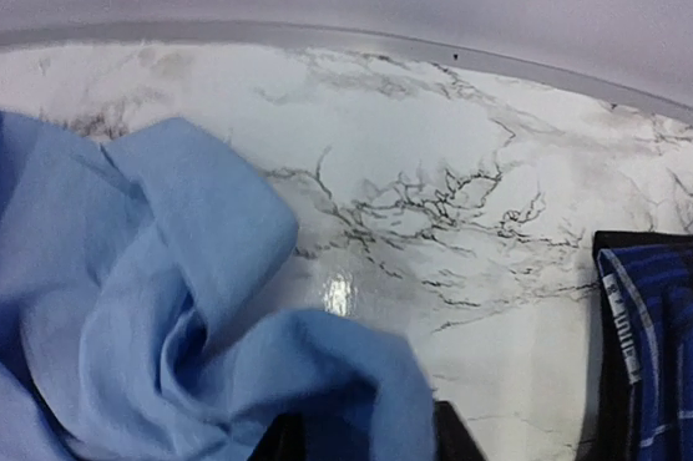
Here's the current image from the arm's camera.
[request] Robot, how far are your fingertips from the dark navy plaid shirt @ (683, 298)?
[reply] About 141 millimetres straight-line.
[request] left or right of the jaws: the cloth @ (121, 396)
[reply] Should be left.
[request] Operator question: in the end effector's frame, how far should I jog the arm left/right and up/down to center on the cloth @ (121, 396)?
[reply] It's 85 millimetres to the left and 33 millimetres down in the gripper's frame.
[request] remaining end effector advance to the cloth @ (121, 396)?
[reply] It's 30 millimetres.
